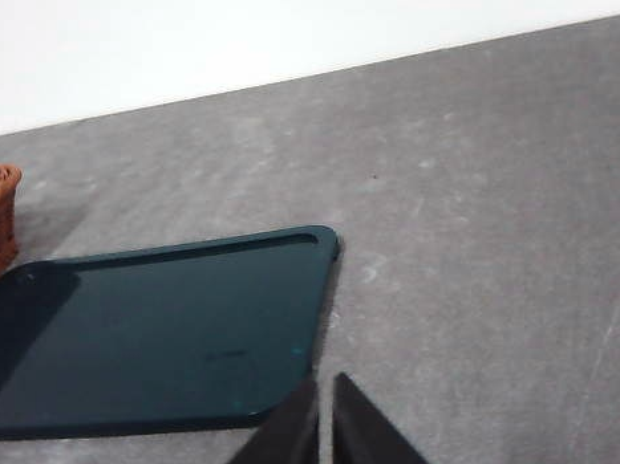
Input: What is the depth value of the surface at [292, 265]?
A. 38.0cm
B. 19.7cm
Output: A.
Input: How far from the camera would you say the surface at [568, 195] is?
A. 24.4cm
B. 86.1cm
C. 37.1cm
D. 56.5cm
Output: C.
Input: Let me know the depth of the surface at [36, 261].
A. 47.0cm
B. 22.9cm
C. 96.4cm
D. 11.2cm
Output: A.
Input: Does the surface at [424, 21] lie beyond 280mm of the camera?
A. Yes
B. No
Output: A.
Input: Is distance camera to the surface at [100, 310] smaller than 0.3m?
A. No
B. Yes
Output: A.
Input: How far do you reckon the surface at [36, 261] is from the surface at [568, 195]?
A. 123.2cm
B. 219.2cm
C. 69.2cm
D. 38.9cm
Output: D.
